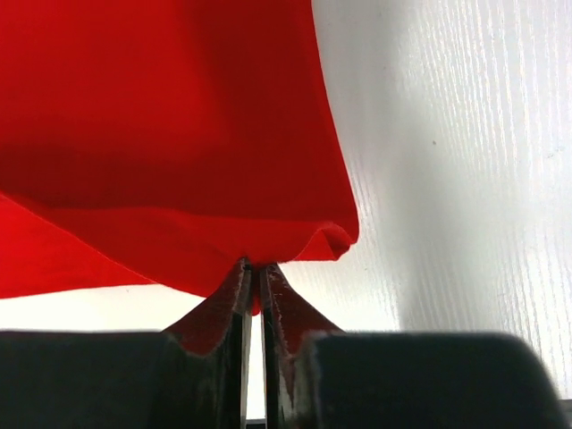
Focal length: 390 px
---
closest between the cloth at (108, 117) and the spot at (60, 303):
The cloth at (108, 117).
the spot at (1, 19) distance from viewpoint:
8 in.
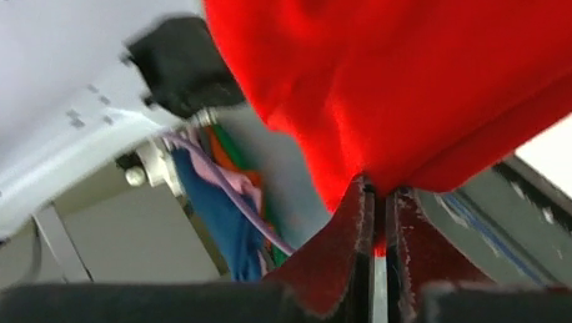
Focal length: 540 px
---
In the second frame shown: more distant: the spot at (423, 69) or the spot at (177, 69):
The spot at (177, 69).
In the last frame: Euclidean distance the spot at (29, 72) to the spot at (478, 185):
25 in.
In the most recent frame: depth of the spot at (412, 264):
3 in.
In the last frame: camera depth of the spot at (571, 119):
11 in.
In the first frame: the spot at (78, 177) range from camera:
9 in.
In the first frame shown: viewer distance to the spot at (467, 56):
8 in.
